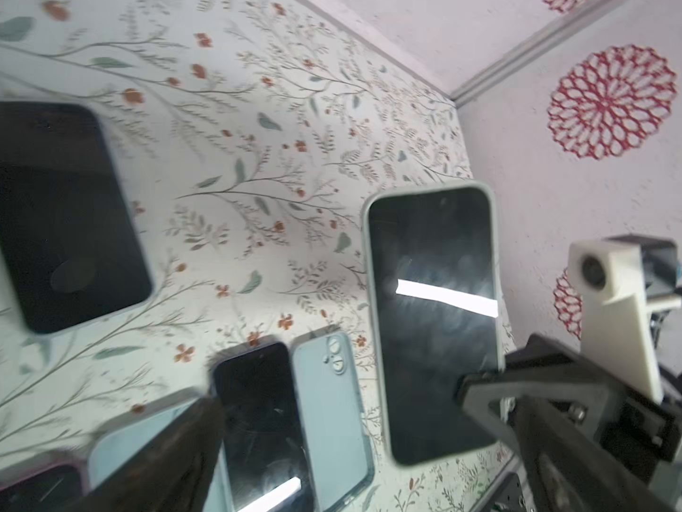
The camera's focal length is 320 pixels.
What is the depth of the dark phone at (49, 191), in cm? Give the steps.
Real span ≈ 14.8 cm
Edge pixels: (19, 101), (93, 319)
Span in the image = √((93 − 19)² + (319 − 101)²) = 230 px
Distance = focal length × real span ÷ span in the image = 320 × 14.8 ÷ 230 = 20.6 cm
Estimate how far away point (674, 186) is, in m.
0.569
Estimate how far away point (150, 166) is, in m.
0.274
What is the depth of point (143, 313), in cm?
24.3
